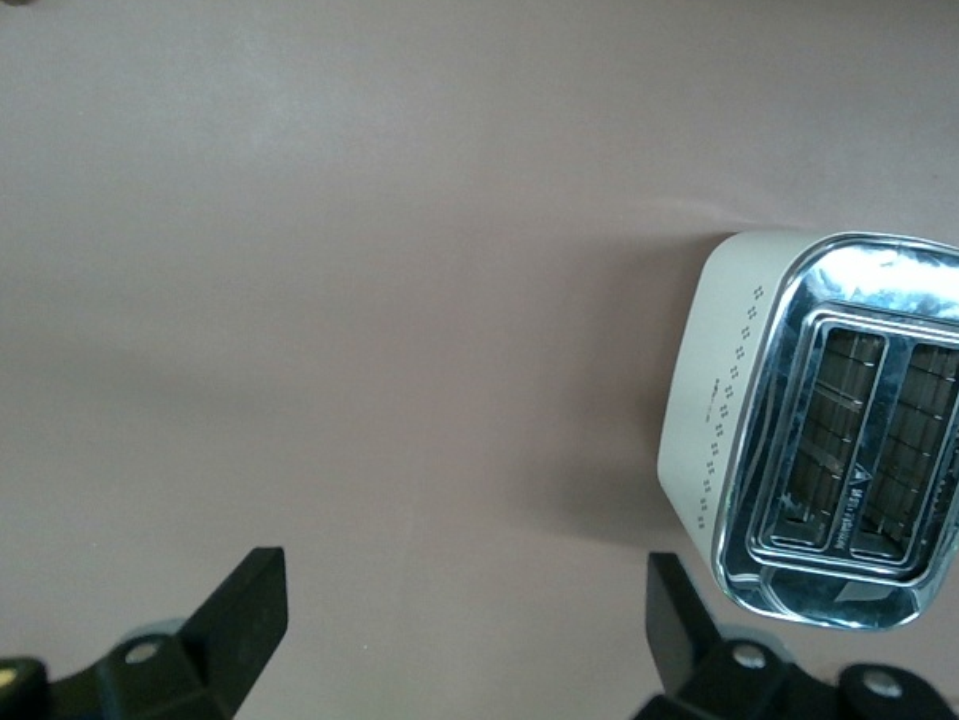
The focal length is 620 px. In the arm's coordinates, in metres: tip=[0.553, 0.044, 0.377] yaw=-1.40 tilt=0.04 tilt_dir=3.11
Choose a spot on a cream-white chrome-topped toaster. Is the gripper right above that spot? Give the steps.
Cream-white chrome-topped toaster: pixel (723, 404)
Spot straight below the gripper: (499, 341)
Gap right in the picture ≈ 0.150 m
Gap up in the picture ≈ -0.022 m
Picture right, in the arm's axes = (cos(yaw), sin(yaw)) = (cos(-1.40), sin(-1.40)) = (0.170, -0.985)
Picture up, in the arm's axes = (-sin(yaw), cos(yaw)) = (0.985, 0.170)
Move = gap right × picture right + gap up × picture up = 0.150 × (0.170, -0.985) + (-0.022) × (0.985, 0.170) = (0.004, -0.151) m
Goal = tip + move = (0.553, 0.044) + (0.004, -0.151) = (0.557, -0.107) m
Distance to move = √(0.004² + (-0.151)²) = 0.151 m
Lined up (within 0.02 m)? 0.151 ≥ 0.02, so no
